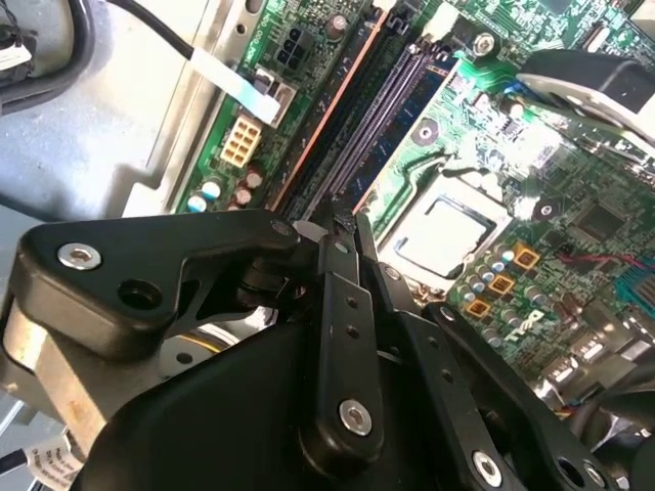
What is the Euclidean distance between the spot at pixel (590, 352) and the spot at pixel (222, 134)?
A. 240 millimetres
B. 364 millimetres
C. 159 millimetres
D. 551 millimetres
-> A. 240 millimetres
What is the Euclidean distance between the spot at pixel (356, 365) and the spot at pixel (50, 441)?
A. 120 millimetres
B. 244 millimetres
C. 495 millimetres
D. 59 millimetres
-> A. 120 millimetres
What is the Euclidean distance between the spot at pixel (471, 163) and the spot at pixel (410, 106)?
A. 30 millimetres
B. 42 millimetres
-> B. 42 millimetres
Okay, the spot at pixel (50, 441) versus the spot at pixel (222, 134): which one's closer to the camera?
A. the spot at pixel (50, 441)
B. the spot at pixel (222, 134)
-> A. the spot at pixel (50, 441)
